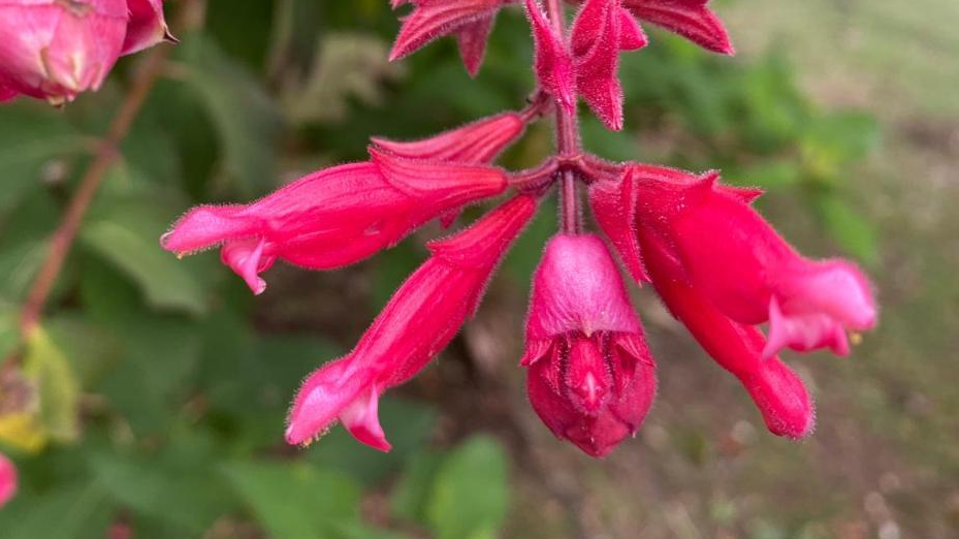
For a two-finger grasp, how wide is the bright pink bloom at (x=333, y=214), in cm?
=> I'd say 0.9 cm.
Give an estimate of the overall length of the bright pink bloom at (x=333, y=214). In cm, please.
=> It measures roughly 3.3 cm.
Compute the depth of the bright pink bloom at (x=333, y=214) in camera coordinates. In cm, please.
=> The depth is 15.6 cm.
